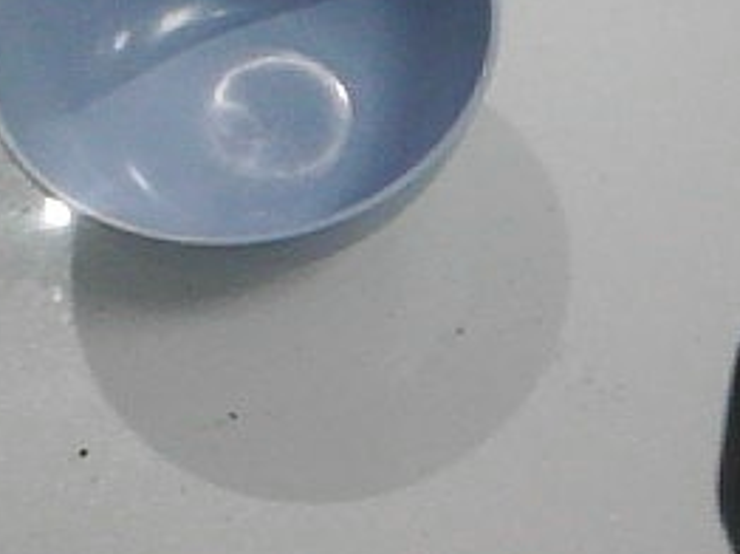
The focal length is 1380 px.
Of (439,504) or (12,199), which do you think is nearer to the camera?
(439,504)

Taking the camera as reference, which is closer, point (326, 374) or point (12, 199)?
point (326, 374)

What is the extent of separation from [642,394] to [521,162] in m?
0.074

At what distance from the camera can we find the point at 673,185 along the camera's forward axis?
1.277 feet

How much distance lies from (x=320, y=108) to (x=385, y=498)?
0.375 feet

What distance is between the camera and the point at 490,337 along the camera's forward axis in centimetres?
37.1

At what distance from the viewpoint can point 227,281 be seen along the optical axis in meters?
0.380

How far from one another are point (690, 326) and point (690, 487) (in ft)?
0.140

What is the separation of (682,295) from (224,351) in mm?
122

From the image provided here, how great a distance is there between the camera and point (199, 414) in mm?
363

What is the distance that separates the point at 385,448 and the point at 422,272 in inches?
1.96

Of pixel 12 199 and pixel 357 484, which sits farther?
pixel 12 199

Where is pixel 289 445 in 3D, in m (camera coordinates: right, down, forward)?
(-0.020, 0.042, 0.359)

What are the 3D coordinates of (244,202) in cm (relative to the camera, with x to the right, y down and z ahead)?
(-3.5, -2.1, 38.2)

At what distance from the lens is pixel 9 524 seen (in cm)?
35.2

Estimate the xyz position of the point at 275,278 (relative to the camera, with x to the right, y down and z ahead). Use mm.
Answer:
(-26, 0, 380)

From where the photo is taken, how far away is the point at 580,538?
347 mm

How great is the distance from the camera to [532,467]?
0.355 meters

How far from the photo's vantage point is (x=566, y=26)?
414 millimetres

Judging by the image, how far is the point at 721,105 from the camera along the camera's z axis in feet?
1.313

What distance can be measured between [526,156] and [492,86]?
0.026 metres
